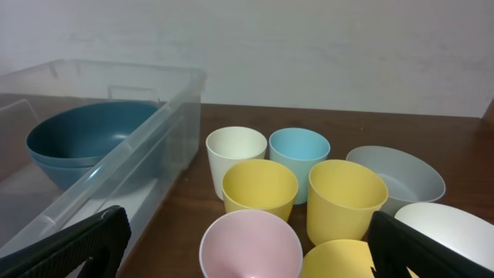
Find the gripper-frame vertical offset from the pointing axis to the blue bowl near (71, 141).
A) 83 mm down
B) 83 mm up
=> A) 83 mm down
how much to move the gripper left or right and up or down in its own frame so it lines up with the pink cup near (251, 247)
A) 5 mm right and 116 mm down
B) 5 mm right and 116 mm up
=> A) 5 mm right and 116 mm down
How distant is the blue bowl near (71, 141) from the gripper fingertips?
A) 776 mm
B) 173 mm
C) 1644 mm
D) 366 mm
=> D) 366 mm
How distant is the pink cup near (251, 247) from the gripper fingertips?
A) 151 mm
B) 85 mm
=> A) 151 mm
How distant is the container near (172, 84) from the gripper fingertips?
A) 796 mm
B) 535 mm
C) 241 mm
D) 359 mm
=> D) 359 mm
